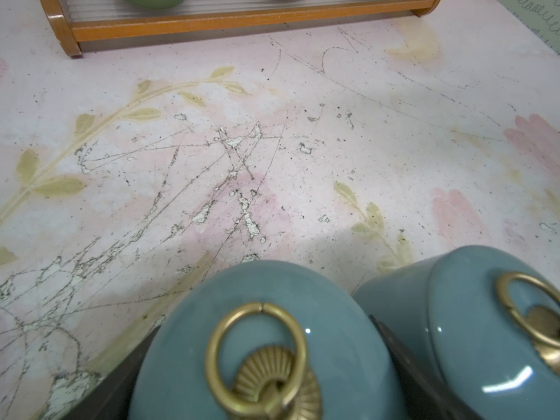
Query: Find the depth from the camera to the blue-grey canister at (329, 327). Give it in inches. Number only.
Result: 3
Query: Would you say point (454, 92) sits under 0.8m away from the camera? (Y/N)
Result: Y
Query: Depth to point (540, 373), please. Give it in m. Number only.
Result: 0.08
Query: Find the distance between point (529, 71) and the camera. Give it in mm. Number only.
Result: 390
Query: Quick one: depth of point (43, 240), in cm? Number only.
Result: 14
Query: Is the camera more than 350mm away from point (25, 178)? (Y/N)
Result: N
